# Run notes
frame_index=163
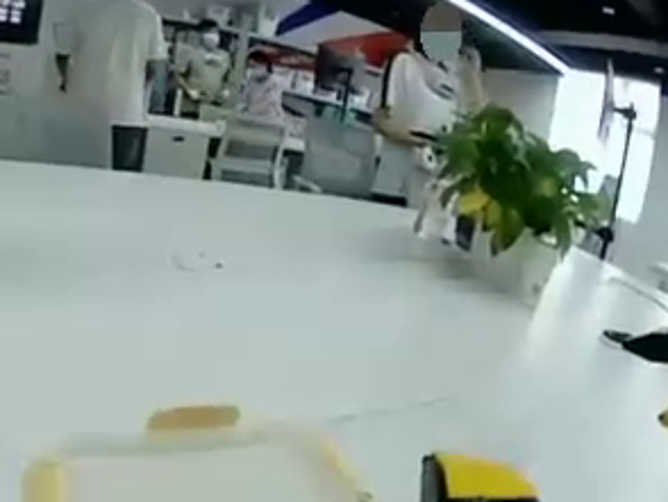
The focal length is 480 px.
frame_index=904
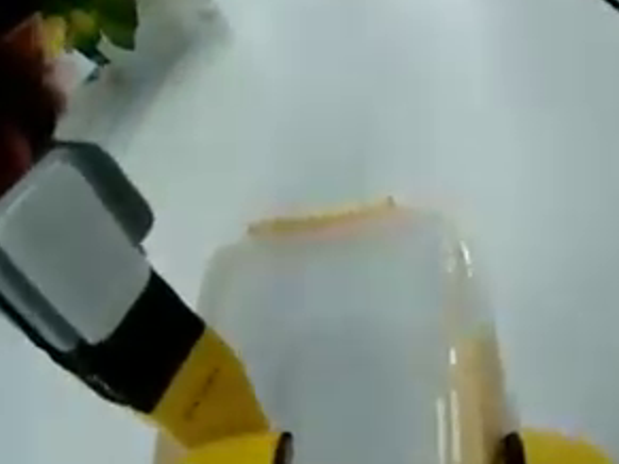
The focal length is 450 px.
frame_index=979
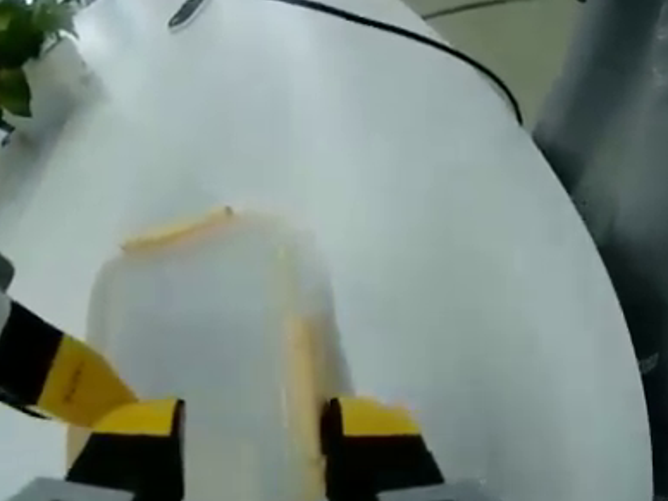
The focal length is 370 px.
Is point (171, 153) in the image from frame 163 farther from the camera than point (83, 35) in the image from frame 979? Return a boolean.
true
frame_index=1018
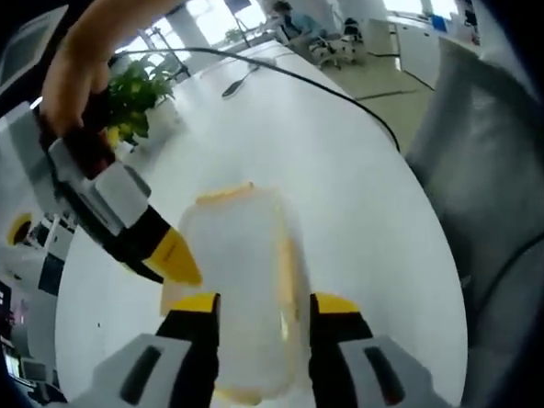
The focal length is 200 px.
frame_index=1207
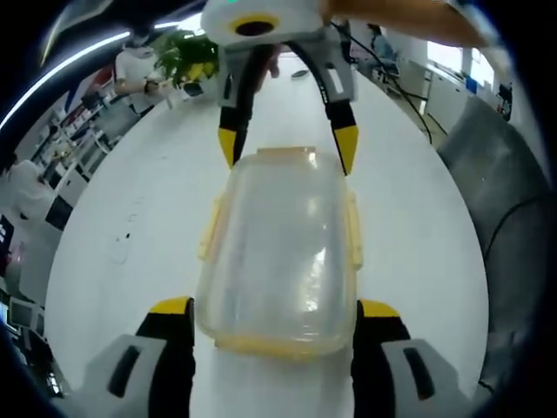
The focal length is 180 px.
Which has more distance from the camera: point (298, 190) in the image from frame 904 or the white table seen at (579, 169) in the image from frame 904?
point (298, 190) in the image from frame 904
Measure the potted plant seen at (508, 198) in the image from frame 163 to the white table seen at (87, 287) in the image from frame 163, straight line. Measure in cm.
72.1
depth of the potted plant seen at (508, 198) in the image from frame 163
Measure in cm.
85.1
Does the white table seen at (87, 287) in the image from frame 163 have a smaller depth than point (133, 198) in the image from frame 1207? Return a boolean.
false
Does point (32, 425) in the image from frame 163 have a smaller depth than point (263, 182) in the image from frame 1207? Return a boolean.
false
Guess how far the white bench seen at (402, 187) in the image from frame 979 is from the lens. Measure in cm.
23.2
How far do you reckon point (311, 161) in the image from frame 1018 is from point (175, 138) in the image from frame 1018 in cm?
44.9
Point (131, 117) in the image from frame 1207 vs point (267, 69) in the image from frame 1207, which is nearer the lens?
point (267, 69) in the image from frame 1207
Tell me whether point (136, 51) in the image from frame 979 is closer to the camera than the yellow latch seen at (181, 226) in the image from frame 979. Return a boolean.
false
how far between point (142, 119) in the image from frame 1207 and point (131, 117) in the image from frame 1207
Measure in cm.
130.4
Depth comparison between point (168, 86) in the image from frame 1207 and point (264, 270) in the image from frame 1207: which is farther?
point (168, 86) in the image from frame 1207
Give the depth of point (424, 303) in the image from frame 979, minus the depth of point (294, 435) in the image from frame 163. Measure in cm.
-14.1
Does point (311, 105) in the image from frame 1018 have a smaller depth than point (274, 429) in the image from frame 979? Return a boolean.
false
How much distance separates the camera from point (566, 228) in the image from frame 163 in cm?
87.3
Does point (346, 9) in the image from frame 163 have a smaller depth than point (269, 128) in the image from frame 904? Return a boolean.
false
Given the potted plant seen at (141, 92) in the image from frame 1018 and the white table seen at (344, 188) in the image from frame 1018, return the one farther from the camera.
potted plant
